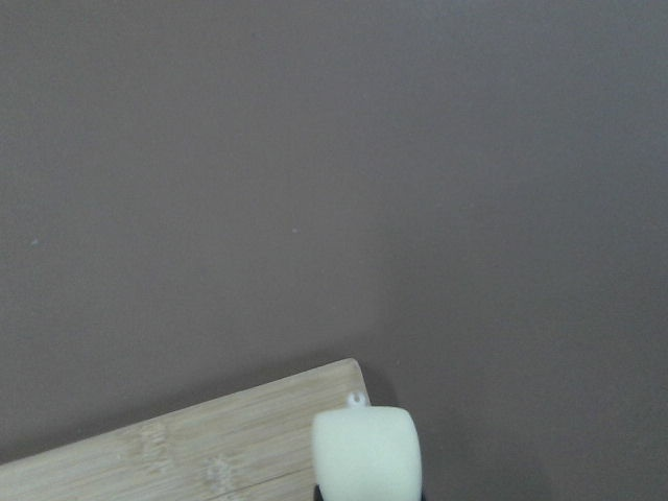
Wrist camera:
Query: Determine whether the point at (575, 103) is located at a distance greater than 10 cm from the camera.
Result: Yes.
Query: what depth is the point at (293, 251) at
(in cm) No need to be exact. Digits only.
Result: 22
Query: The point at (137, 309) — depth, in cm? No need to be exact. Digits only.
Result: 21
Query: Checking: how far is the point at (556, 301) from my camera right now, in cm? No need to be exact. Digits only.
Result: 22
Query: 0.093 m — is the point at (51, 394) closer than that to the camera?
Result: No.
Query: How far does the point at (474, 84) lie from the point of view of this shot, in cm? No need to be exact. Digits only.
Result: 24
